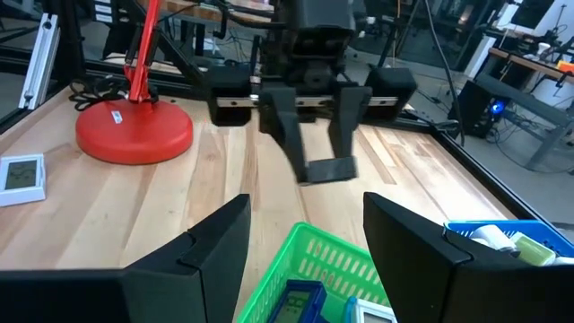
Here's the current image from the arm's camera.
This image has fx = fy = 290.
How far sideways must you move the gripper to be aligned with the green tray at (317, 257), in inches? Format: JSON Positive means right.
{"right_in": 0.7}
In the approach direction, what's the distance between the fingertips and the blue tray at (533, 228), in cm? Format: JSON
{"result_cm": 19.8}
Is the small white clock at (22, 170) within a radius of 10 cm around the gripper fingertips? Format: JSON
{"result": false}
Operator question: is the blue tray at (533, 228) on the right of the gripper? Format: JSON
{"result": true}
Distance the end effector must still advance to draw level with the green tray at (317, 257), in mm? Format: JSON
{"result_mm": 121}
